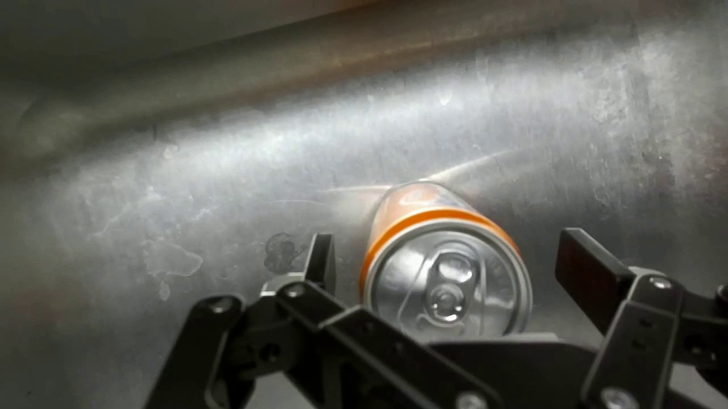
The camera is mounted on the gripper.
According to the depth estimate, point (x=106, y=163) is 23.4 cm from the camera.
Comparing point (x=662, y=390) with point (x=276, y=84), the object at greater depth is point (x=276, y=84).
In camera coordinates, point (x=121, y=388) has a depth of 25.2 cm.
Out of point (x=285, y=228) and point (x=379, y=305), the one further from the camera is point (x=285, y=228).
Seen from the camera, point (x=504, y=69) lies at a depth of 22.0 cm.
